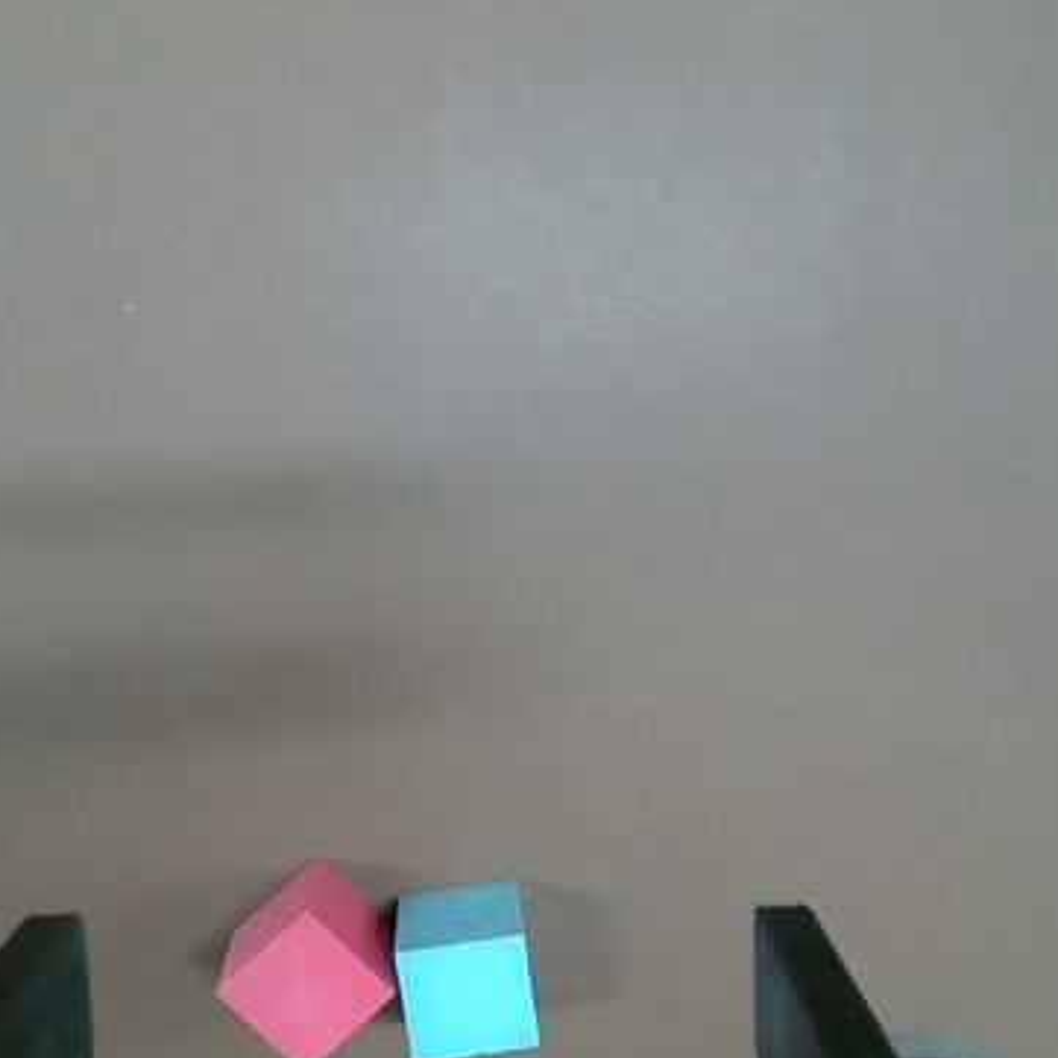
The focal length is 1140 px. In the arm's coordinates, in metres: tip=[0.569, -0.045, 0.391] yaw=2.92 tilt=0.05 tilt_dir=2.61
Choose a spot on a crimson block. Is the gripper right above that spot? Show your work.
Crimson block: pixel (306, 974)
Where the gripper would land: (432, 528)
Offset right in the image ≈ -0.063 m
Offset up in the image ≈ -0.198 m
Image right, in the arm's axes = (cos(yaw), sin(yaw)) = (cos(2.92), sin(2.92)) = (-0.976, 0.220)
Image up, in the arm's axes = (-sin(yaw), cos(yaw)) = (-0.220, -0.976)
Move = offset right × image right + offset up × image up = -0.063 × (-0.976, 0.220) + (-0.198) × (-0.220, -0.976) = (0.105, 0.179) m
Target = tip + move = (0.569, -0.045) + (0.105, 0.179) = (0.674, 0.134) m
Length of the move = √(0.105² + 0.179²) = 0.208 m
Lined up (within 0.02 m)? 0.208 ≥ 0.02, so no
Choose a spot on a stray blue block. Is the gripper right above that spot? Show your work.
Stray blue block: pixel (464, 959)
Where the gripper would land: (432, 528)
Offset right in the image ≈ 0.010 m
Offset up in the image ≈ -0.197 m
Image right, in the arm's axes = (cos(yaw), sin(yaw)) = (cos(2.92), sin(2.92)) = (-0.976, 0.220)
Image up, in the arm's axes = (-sin(yaw), cos(yaw)) = (-0.220, -0.976)
Move = offset right × image right + offset up × image up = 0.010 × (-0.976, 0.220) + (-0.197) × (-0.220, -0.976) = (0.034, 0.194) m
Target = tip + move = (0.569, -0.045) + (0.034, 0.194) = (0.603, 0.149) m
Length of the move = √(0.034² + 0.194²) = 0.197 m
Lined up (within 0.02 m)? 0.197 ≥ 0.02, so no
